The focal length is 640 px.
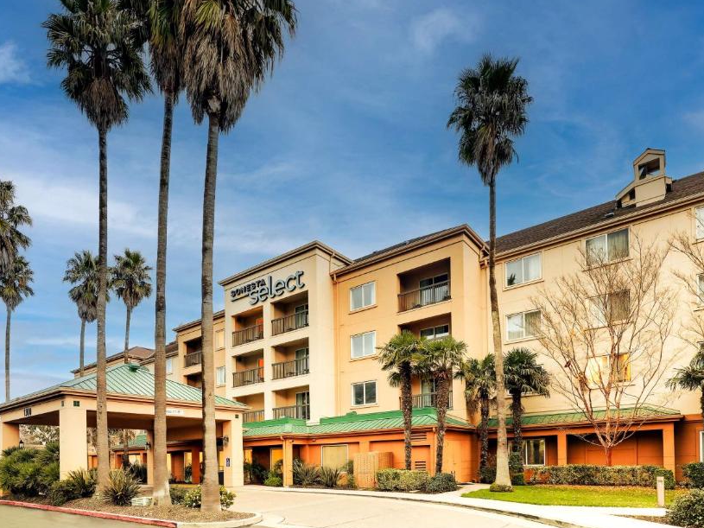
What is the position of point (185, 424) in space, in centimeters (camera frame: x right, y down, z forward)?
(-973, 938, 3705)

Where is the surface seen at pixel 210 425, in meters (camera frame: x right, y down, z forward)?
(-4.39, 5.01, 19.68)

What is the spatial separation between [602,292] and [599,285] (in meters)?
0.40

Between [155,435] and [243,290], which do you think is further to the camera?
[243,290]

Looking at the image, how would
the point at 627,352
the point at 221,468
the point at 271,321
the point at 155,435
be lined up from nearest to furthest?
1. the point at 155,435
2. the point at 627,352
3. the point at 221,468
4. the point at 271,321

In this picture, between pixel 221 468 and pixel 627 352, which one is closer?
pixel 627 352

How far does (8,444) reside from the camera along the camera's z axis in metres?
32.3

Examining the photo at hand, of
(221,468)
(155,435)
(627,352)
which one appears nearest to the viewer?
(155,435)

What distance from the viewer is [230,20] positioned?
20.3 m

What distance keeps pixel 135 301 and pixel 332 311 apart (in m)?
23.4

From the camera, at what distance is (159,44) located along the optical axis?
2153cm

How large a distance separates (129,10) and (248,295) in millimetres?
24846

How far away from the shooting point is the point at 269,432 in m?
35.8

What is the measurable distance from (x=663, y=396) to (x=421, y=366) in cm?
1093

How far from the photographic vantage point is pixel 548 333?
103 ft

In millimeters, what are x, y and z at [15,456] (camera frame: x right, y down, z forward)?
(-15437, 8833, 29061)

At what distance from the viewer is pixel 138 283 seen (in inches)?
2227

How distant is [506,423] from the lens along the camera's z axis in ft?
105

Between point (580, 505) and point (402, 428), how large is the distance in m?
11.9

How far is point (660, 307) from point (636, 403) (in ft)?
14.6

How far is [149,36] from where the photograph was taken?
23610mm

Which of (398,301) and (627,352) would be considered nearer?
(627,352)

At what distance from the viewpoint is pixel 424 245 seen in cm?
3628
